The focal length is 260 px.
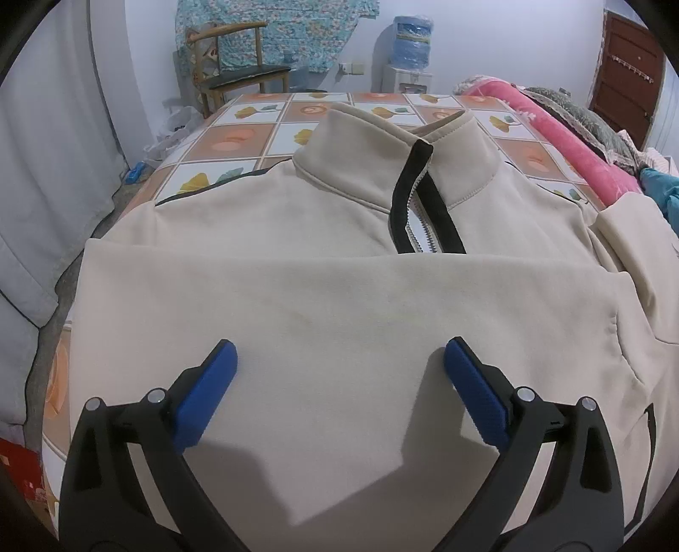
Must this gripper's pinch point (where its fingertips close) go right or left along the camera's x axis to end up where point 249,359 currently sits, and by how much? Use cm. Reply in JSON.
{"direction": "left", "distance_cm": 4.2}

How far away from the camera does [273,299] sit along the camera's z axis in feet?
0.422

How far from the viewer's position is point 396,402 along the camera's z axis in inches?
3.95

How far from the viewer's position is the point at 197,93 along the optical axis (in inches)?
48.05

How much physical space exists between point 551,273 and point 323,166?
6.64 inches

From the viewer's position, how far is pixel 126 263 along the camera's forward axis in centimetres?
12.2

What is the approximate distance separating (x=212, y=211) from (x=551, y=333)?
0.739 ft

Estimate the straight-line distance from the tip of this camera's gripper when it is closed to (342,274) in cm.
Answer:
3.3

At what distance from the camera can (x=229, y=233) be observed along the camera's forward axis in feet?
0.496

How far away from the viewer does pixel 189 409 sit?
2.52 inches

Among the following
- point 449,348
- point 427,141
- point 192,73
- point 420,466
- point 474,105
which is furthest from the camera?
point 192,73

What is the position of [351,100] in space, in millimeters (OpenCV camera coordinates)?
(16, -273, 356)

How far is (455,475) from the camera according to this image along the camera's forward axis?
0.256 ft

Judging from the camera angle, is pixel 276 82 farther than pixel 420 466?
Yes

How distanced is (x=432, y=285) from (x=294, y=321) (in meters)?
0.071

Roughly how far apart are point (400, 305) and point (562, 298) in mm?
107

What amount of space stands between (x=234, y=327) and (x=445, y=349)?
0.101m

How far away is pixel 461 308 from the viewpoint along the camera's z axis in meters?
0.119

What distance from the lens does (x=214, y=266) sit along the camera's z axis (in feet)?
0.448

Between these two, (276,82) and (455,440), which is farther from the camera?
(276,82)

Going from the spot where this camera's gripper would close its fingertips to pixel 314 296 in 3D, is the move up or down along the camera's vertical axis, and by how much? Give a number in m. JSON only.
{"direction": "up", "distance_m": 0.022}

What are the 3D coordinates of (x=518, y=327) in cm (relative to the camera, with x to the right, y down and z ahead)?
(9.3, 2.9, 11.1)

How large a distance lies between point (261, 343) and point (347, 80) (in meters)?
1.920

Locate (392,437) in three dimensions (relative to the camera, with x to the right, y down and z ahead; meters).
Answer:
(0.021, 0.069, 0.091)

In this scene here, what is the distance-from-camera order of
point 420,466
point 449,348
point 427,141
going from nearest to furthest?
point 420,466
point 449,348
point 427,141

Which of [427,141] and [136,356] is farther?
[427,141]

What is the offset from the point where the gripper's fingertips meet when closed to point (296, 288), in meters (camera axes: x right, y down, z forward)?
(-0.023, -0.025, 0.002)
